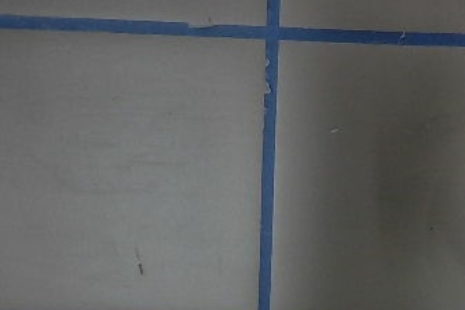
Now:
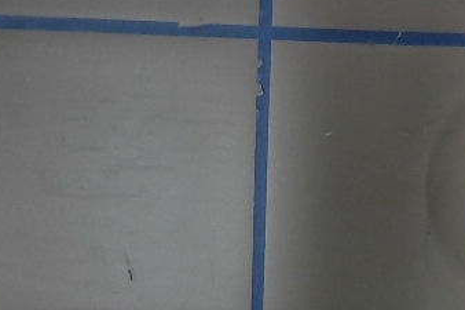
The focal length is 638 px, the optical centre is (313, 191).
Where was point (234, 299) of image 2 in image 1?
[242, 293]
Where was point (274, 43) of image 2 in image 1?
[281, 43]
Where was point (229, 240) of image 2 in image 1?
[236, 235]
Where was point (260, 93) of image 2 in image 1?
[268, 91]
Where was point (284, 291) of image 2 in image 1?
[290, 285]
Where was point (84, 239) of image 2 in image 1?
[96, 233]
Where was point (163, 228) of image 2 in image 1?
[172, 223]
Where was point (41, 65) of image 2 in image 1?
[56, 64]
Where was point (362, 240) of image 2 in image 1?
[366, 235]
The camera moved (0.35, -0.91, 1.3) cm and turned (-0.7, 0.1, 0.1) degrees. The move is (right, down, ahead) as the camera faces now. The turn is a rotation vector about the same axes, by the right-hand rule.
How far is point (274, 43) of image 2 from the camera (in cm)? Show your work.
In image 1: (281, 43)
Lens distortion: small
With the camera's turn undone = (281, 43) rotated by (0.7, -0.1, -0.1) degrees = (280, 35)
Parallax in y = 35 − 43 = -8 px, too small to triangulate
Depth by eye ≈ 47.7 cm
